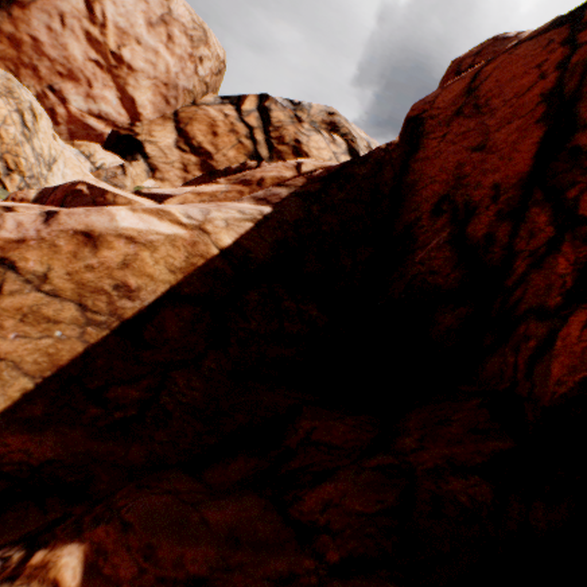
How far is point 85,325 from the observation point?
7415 millimetres

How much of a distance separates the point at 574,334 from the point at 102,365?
756 centimetres

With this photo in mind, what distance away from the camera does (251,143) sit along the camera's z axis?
1380 inches

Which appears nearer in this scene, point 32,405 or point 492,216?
point 32,405

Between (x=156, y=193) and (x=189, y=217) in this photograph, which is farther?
(x=156, y=193)

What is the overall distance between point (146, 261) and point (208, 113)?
32.1 meters

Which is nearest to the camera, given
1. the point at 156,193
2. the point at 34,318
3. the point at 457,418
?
the point at 457,418

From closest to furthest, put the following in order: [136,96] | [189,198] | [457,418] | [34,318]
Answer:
[457,418] → [34,318] → [189,198] → [136,96]

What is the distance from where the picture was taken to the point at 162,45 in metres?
34.5

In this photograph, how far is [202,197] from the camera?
14367 mm

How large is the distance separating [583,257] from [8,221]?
9.99m

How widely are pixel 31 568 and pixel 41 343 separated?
11.4 ft

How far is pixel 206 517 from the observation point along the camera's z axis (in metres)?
4.83

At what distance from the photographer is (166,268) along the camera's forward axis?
8.32m

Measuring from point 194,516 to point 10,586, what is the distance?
6.07 ft

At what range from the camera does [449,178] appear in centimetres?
1078

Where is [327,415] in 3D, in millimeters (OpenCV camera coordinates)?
(586, 2066, 7285)

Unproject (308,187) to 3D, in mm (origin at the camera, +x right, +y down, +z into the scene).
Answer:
(424, -2850, 11619)

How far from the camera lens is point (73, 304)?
24.2 ft

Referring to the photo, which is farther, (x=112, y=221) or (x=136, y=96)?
(x=136, y=96)

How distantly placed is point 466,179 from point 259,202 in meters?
5.28

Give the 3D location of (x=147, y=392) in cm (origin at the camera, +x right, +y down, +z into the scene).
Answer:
(-248, 168, 739)

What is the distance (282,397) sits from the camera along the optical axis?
25.4 ft
